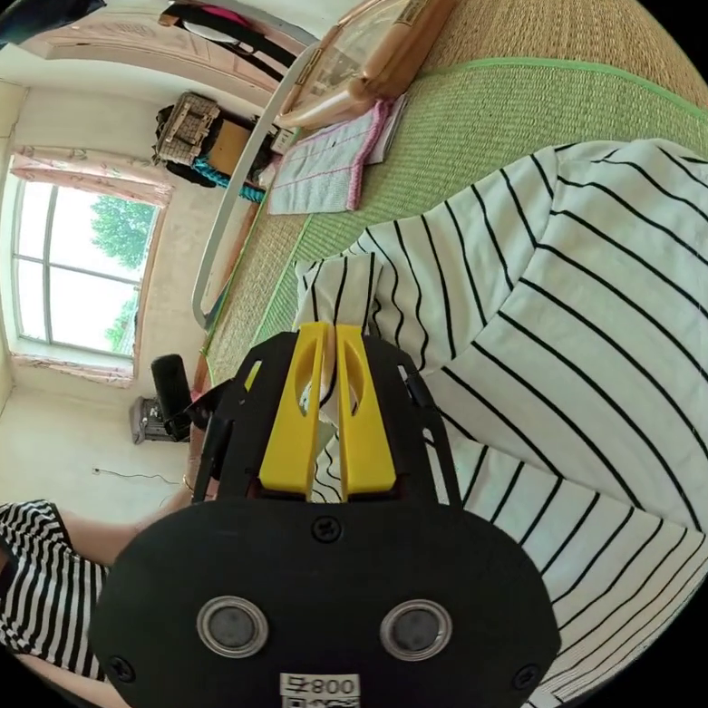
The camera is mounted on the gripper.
[request] how far apart pixel <482, 273> and pixel <148, 280>
Measure in mm.
[reply] 2955 millimetres
[request] What distance separates pixel <482, 273> from the camera? Measure in mm.
[reply] 149 millimetres
[request] What's the camera's distance to pixel <148, 280>? Measure in mm.
[reply] 1994 millimetres
[request] Say whether pixel <389, 312> sits closer to the lens than pixel <436, 287> does. Answer yes or no.
[reply] no
[request] Let me know the depth of pixel <116, 287>. Measure in mm.
[reply] 2001 millimetres
